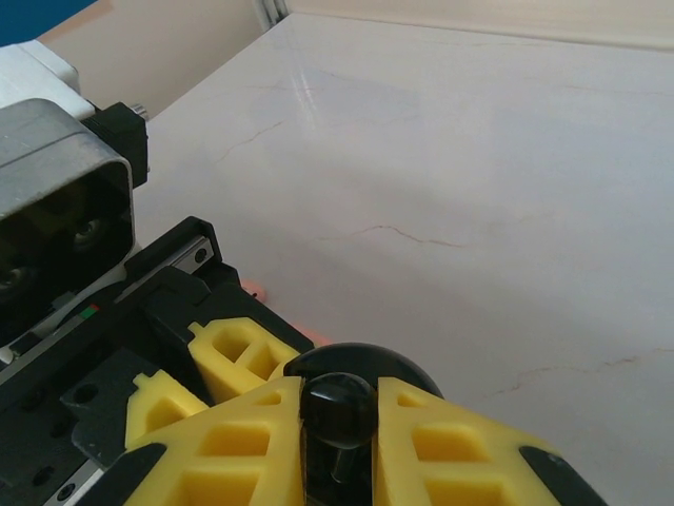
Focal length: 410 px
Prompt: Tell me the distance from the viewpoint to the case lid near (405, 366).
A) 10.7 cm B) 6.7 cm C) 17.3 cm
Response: A) 10.7 cm

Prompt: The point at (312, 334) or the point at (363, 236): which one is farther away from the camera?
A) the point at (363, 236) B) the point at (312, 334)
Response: A) the point at (363, 236)

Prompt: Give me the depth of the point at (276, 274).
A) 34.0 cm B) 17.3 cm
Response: A) 34.0 cm

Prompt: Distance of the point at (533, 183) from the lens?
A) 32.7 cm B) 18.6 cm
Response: A) 32.7 cm

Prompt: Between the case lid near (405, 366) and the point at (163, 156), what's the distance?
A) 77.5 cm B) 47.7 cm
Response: B) 47.7 cm

